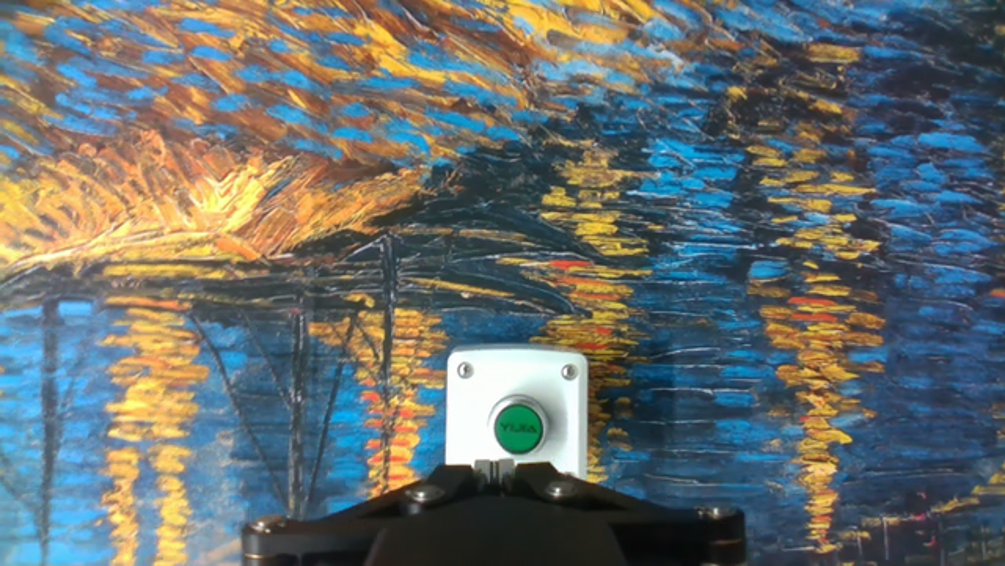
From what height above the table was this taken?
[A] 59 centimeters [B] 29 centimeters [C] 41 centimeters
C
